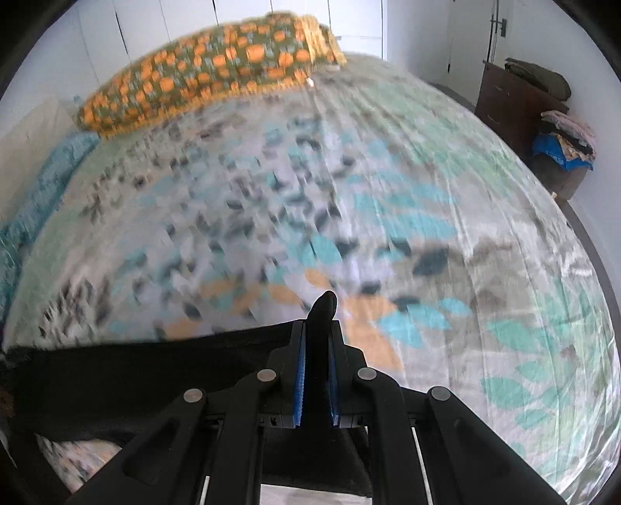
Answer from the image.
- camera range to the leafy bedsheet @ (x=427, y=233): 21.1cm
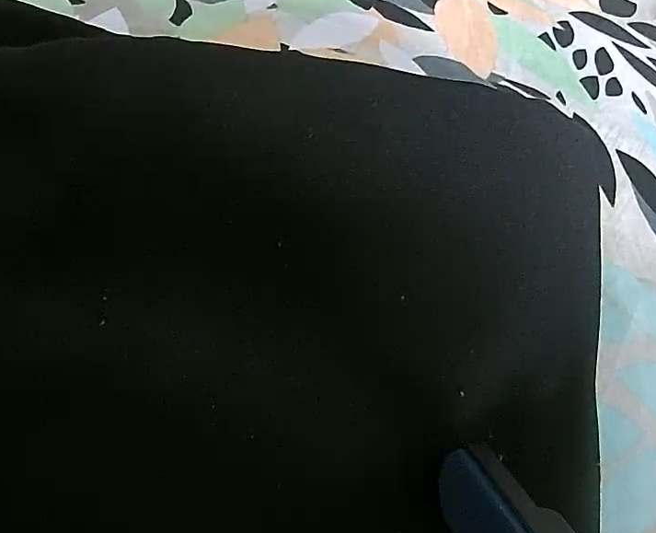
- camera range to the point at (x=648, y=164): 18.7cm
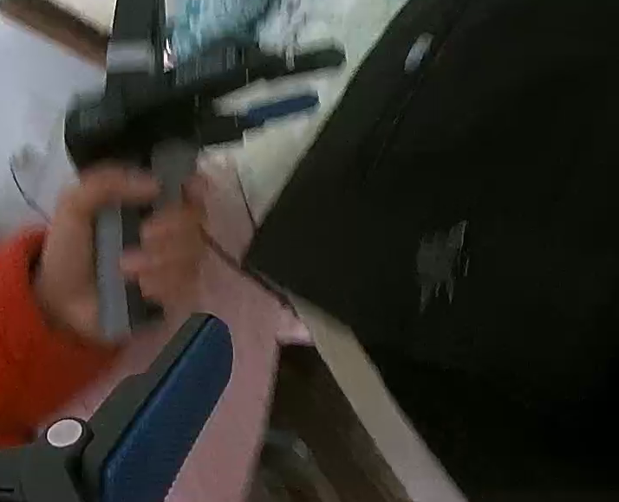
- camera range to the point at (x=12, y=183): 113.1cm
